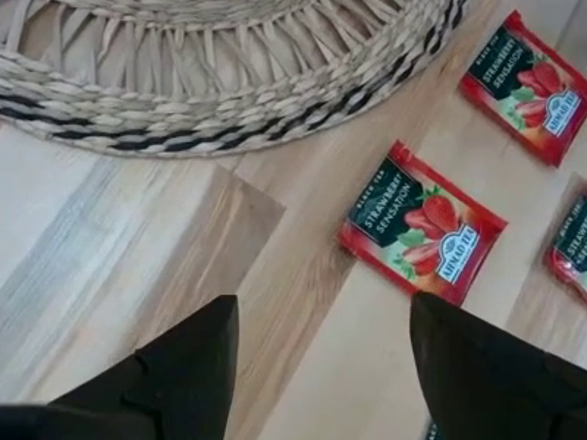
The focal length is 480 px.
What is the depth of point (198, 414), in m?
0.074
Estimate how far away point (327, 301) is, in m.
0.233
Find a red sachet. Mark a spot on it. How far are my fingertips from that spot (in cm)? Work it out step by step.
Where the fingertips would meet: at (328, 317), depth ≈ 11.0 cm
Red sachet: at (521, 84), depth ≈ 27.3 cm
Forward = object depth − fingertip depth = 27.3 − 11.0 = 16.3 cm
Right of the fingertips ≈ 12.7 cm
Down from the fingertips ≈ -10.6 cm
Straight-line distance = √(forward² + right² + down²) = √(16.3² + 12.7² + (-10.6)²) = 23.2 cm
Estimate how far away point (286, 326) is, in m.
0.227
